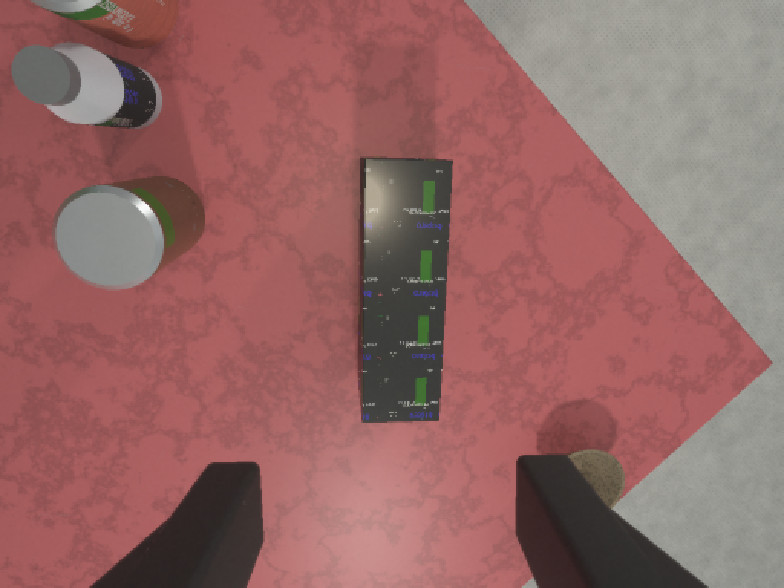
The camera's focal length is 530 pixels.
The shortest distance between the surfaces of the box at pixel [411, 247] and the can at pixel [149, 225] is 13 cm.
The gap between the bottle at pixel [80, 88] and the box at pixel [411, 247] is 16 cm.
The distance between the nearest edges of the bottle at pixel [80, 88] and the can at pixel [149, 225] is 4 cm.
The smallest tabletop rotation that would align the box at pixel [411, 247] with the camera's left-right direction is 89 deg.
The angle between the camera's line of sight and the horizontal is 74 deg.
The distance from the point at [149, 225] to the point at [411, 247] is 18 cm.
